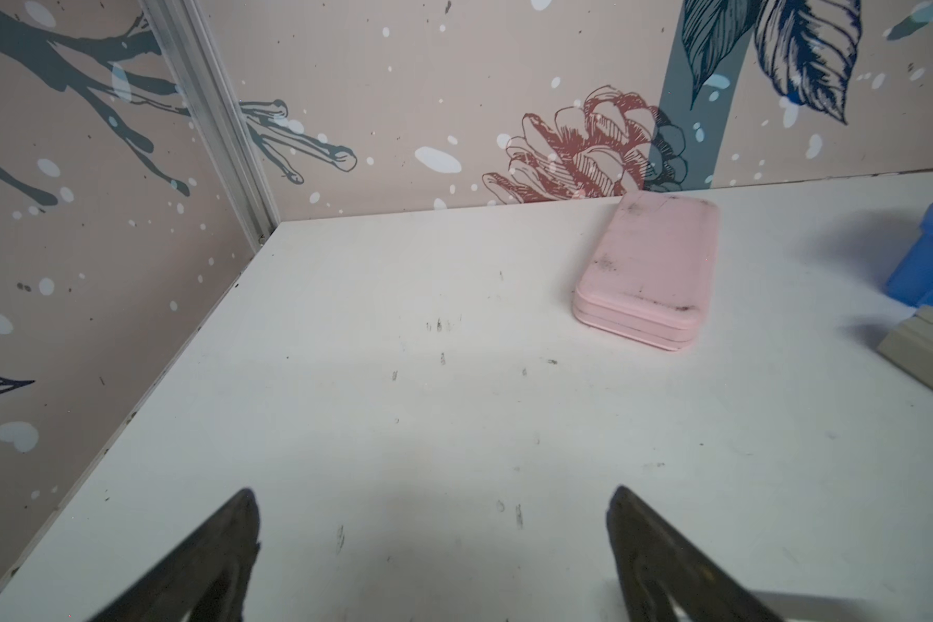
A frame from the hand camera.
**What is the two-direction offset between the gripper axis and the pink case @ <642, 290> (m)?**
Move 0.166 m right and 0.025 m down.

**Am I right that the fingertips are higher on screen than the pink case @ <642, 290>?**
No.

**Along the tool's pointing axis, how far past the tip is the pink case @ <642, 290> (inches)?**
7.1 in from the fingertips.

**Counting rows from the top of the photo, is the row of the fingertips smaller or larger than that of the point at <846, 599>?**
The row number is smaller for the fingertips.

